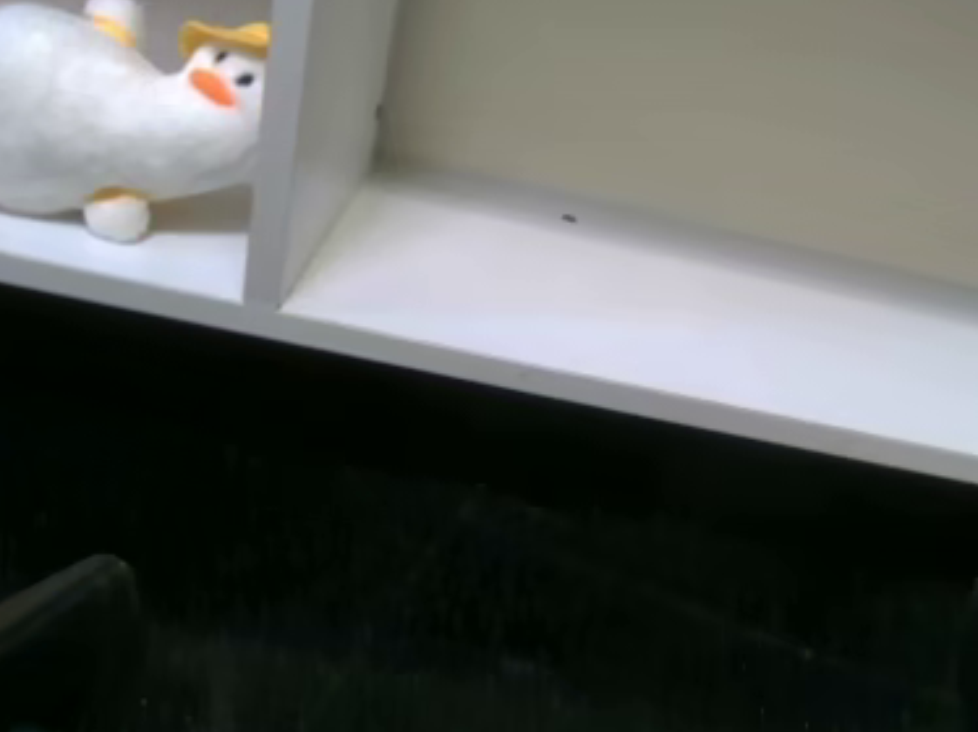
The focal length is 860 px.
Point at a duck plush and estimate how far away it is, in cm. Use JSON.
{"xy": [69, 129], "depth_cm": 29.3}
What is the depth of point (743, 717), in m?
0.30
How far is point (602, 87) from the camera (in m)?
0.45
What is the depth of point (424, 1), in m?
0.43
